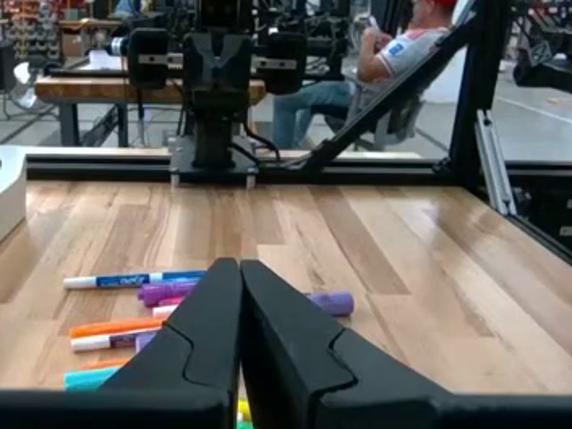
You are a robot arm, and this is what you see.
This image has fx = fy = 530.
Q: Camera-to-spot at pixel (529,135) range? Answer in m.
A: About 3.610 m.
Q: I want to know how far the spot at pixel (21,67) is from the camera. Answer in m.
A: About 4.096 m.
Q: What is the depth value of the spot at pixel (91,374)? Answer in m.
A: About 0.332 m.
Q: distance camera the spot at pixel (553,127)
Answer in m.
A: About 3.839 m.
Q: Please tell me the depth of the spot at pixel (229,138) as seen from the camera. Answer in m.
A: About 0.740 m.
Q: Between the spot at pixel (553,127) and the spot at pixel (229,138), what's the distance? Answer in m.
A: About 3.641 m.
